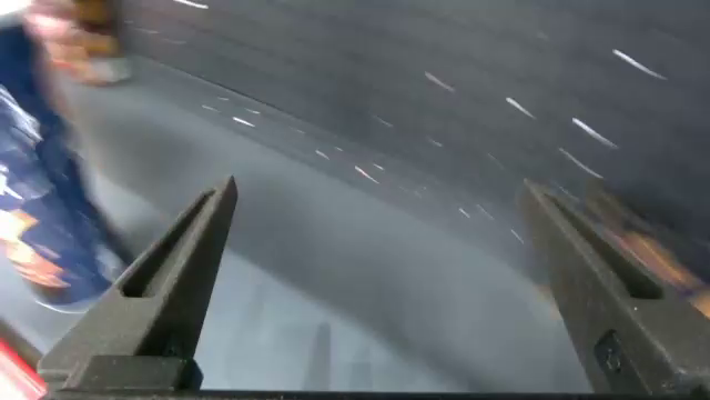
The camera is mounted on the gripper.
Looking through the camera, the standing can at (44, 199) is about 8.8 inches away.
Seen from the camera, the point at (57, 73) lies at a depth of 21.3 inches.
The standing can at (44, 199) and the point at (632, 119) are 17.0 inches apart.
The depth of the point at (632, 119) is 11.5 inches.
The depth at the point at (273, 353) is 10.9 inches.
Along the camera's viewing axis, the point at (421, 166) is 16.1 inches out.
The z-distance from the camera to the point at (412, 41) is 13.5 inches.
